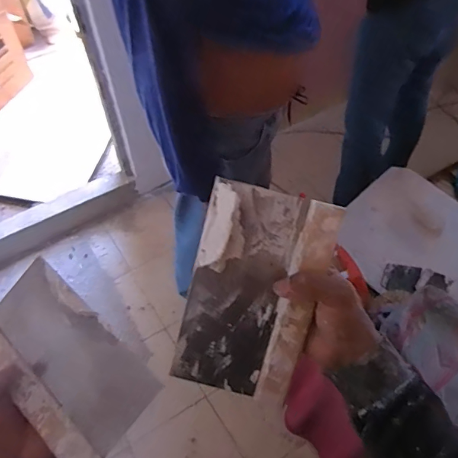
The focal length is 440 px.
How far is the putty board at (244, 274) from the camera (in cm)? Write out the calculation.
Edge pixels: (280, 192), (231, 392)
Actual size: about 19.1 cm
Size in the image = sqrt((280 - 231)^2 + (392 - 192)^2) = 206 px
Depth = focal length * actual size / size in the image = 440 * 19.1 / 206 = 40.8 cm
